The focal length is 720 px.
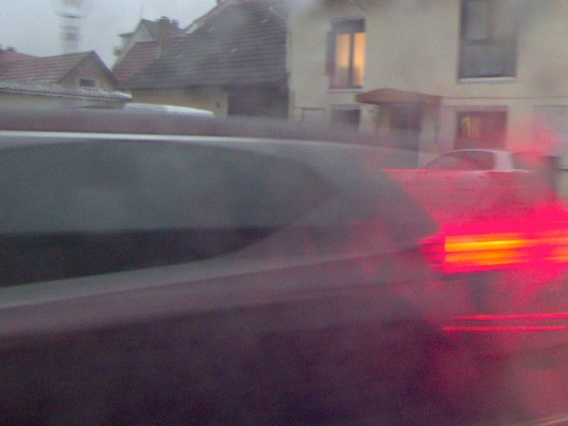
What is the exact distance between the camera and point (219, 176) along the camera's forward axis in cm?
231

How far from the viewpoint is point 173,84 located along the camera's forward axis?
3092 cm

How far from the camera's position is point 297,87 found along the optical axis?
25.1 m

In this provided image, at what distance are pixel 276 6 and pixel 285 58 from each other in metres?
1.75

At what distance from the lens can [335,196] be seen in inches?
96.0

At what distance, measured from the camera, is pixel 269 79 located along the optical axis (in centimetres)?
2603

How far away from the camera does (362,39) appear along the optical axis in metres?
20.7

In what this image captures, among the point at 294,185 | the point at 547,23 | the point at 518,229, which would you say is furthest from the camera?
the point at 547,23

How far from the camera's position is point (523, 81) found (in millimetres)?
16617

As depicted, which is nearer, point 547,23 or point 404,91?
point 547,23

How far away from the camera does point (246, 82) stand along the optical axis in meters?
27.1

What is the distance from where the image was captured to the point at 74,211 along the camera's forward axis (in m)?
2.38

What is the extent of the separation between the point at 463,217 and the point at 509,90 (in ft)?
51.1

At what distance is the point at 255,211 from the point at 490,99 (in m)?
16.1

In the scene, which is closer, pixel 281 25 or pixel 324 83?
pixel 324 83

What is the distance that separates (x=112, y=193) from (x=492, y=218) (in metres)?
1.30

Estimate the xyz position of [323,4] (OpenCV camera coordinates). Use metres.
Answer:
(1.29, -6.69, 23.87)

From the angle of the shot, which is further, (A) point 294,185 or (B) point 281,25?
(B) point 281,25

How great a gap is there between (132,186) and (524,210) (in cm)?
147

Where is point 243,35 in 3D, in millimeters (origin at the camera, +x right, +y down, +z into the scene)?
(-1594, -6911, 29618)

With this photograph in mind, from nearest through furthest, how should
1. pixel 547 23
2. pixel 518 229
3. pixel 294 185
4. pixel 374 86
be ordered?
pixel 294 185 < pixel 518 229 < pixel 547 23 < pixel 374 86

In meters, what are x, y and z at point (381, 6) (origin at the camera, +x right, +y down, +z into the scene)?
(2.74, -5.65, 20.07)

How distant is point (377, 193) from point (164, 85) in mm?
29933
